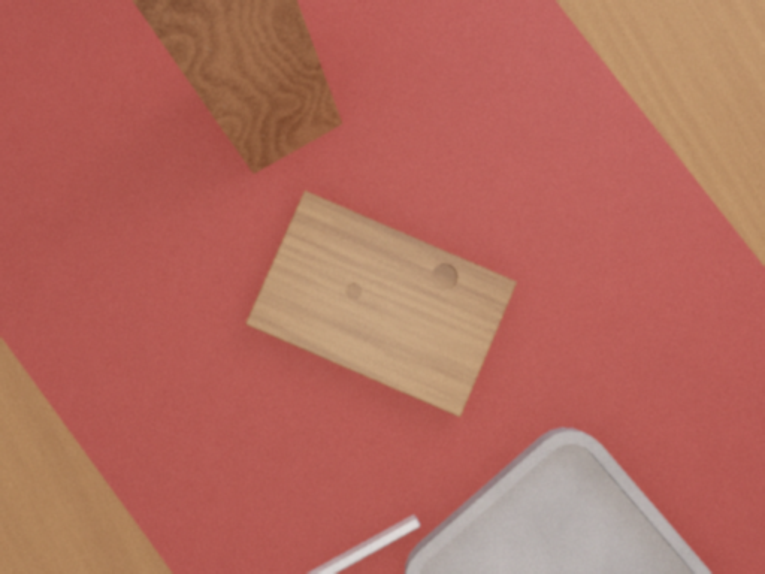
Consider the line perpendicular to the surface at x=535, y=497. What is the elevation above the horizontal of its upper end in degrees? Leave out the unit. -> 90
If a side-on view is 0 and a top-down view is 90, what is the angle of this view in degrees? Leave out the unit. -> 87
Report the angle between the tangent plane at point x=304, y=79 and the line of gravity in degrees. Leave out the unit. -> 18
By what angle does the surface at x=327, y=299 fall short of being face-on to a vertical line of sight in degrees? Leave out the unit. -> 0
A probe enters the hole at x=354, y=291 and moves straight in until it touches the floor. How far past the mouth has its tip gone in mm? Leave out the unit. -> 4
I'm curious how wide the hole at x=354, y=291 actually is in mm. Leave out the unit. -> 9
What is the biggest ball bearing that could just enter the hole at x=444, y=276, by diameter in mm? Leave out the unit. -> 15
